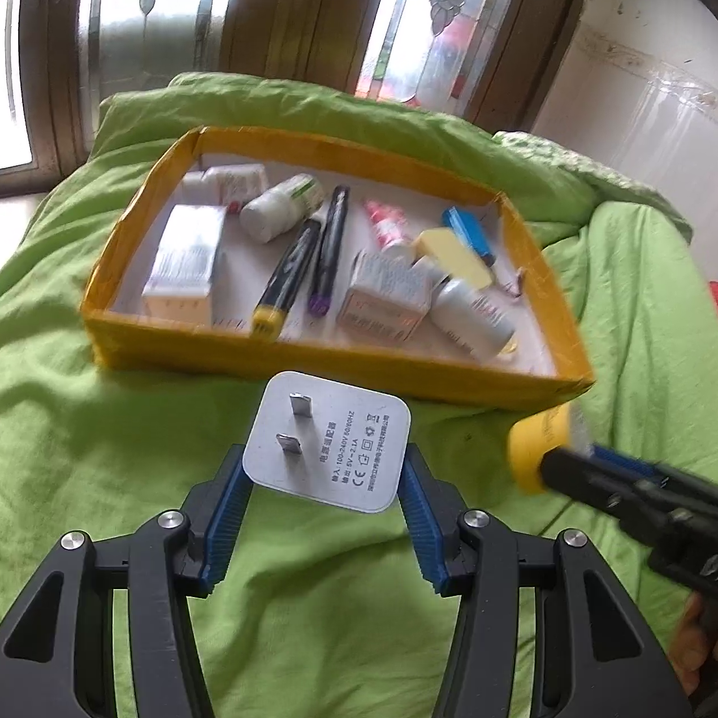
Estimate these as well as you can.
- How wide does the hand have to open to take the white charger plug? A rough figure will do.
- 2 in
